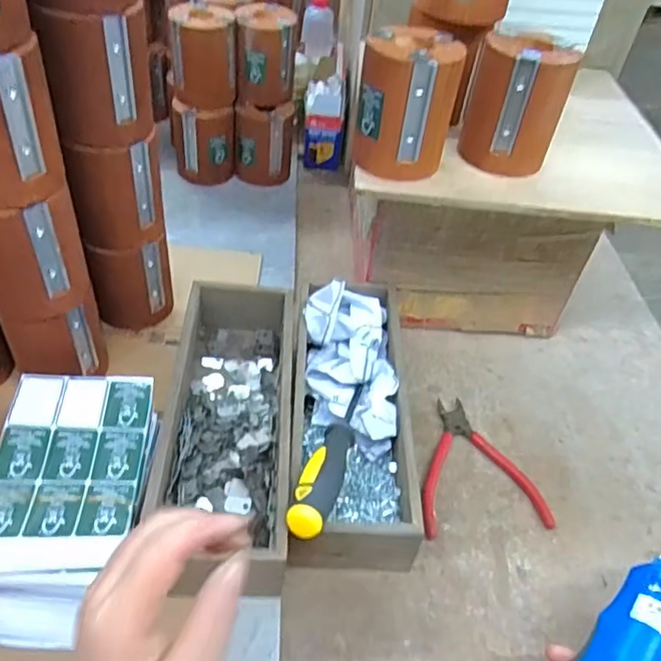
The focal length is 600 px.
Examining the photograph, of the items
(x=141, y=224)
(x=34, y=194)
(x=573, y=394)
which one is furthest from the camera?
(x=573, y=394)

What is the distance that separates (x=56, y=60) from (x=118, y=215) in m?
0.138

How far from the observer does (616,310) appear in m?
0.713

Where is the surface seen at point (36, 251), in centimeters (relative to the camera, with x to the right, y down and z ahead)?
(-21.7, -5.8, 43.9)

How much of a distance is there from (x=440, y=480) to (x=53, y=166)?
15.83 inches

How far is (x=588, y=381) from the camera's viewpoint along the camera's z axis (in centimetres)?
63.7

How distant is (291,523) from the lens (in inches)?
16.01

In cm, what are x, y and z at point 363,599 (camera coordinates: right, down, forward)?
(2.5, 20.5, 45.5)

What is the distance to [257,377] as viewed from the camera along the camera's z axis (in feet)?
1.880

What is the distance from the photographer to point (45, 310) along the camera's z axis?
1.582ft

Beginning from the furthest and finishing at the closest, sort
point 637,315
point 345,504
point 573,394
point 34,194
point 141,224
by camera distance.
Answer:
point 637,315, point 573,394, point 141,224, point 345,504, point 34,194

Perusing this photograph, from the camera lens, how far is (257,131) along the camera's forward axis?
31.13 inches

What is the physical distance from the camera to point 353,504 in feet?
1.590

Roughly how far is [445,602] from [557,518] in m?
0.133

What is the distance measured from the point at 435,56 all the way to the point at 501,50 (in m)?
0.065

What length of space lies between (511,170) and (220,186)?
17.77 inches

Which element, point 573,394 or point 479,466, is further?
point 573,394

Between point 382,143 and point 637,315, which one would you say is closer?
point 382,143

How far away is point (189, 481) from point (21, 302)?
0.199m

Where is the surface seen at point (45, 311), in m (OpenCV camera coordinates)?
(-0.231, -0.015, 0.483)

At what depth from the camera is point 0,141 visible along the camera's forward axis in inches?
15.16

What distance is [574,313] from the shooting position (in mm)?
705
